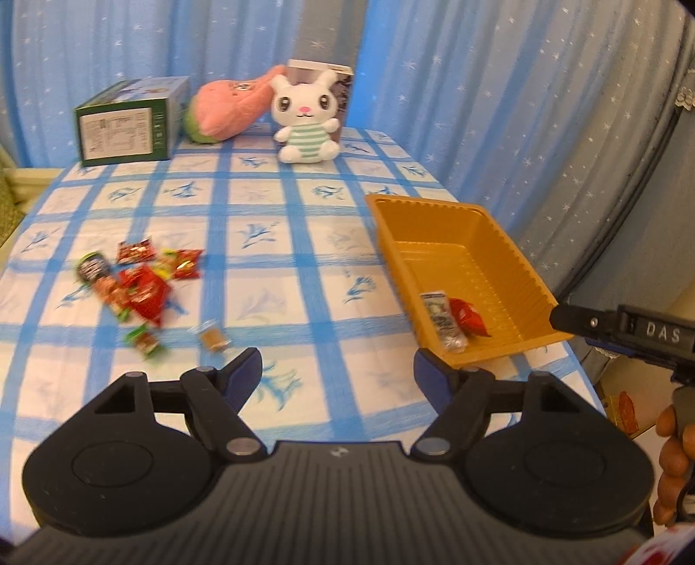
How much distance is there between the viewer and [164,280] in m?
0.313

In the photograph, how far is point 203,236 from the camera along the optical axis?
0.418 metres

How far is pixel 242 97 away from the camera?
1.925ft

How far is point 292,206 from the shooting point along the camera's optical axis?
19.72 inches

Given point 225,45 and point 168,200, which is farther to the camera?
point 225,45

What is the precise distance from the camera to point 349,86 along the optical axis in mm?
598

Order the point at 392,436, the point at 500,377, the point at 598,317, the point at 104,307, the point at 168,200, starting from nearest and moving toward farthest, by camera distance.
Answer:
1. the point at 598,317
2. the point at 392,436
3. the point at 104,307
4. the point at 500,377
5. the point at 168,200

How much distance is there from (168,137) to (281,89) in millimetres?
236

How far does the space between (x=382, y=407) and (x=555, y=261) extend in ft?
4.115

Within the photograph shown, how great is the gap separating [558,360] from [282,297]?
0.387 m

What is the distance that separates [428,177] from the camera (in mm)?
687

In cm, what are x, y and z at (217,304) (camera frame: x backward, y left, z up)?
(-34.3, 13.5, -3.3)

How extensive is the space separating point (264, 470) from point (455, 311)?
0.368m

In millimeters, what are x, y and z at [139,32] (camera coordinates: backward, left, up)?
(-589, 564, 687)

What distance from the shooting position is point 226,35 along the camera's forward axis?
0.670m

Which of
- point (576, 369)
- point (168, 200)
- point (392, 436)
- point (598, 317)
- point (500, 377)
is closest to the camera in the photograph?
point (598, 317)

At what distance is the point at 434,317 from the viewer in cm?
36.0

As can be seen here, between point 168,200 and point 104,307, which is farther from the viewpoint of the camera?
point 168,200

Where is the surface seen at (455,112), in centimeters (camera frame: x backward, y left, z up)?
(-82.5, -34.0, 47.5)

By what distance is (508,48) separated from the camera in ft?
2.102

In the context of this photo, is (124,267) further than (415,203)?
No

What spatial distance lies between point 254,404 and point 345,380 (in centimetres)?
9.2

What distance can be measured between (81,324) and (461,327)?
0.442 m
